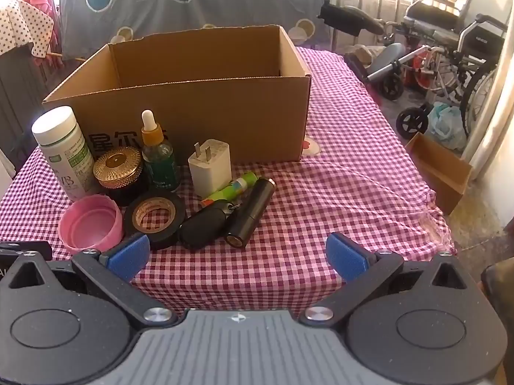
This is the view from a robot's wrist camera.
The horizontal direction the pink lid at (92, 223) must move in the image to reach the white charger at (208, 162) is right.
To reach the pink lid at (92, 223), the cardboard box at (237, 86) would have to move horizontally in the image, toward the left.
To sit at the horizontal centre of the frame, the dropper bottle at (157, 151) should move right.
The vertical direction in the picture that takes the dropper bottle at (157, 151) to the cardboard box at (237, 86) is up.
